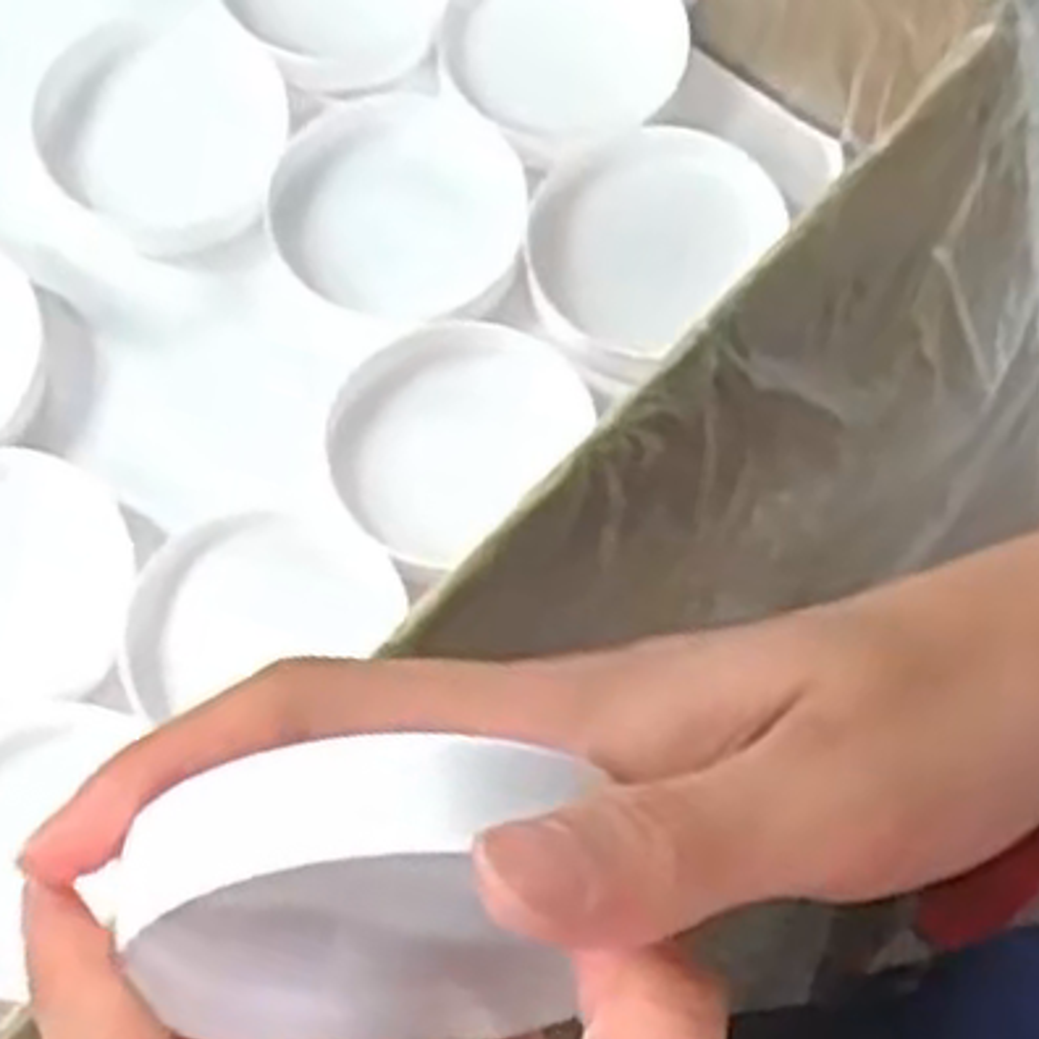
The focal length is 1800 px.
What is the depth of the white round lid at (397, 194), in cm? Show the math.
Endpoints: (266, 208), (527, 208)
Real size ≈ 7.9 cm
Size in the image = 527 − 266 = 261 px
Distance from the camera = focal length × real size ÷ size in the image = 1800 × 7.9 ÷ 261 = 54.5 cm
